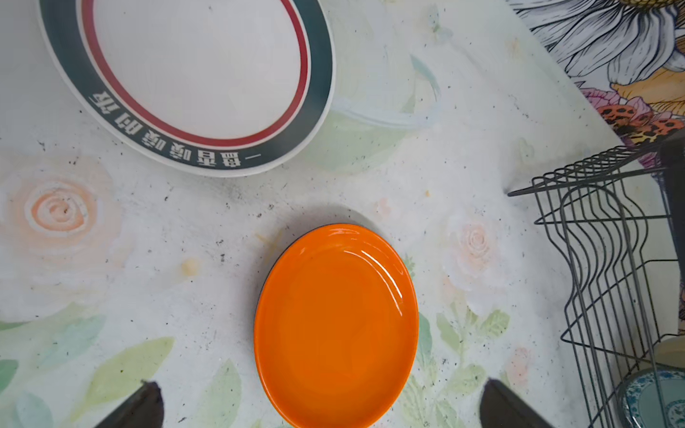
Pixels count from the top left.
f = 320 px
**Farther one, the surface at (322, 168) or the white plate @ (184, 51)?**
The surface at (322, 168), by depth.

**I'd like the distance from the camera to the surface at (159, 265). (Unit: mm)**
Approximately 213 millimeters.

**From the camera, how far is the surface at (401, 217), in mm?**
327 millimeters from the camera.

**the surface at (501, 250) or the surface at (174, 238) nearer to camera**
The surface at (174, 238), by the look of it.

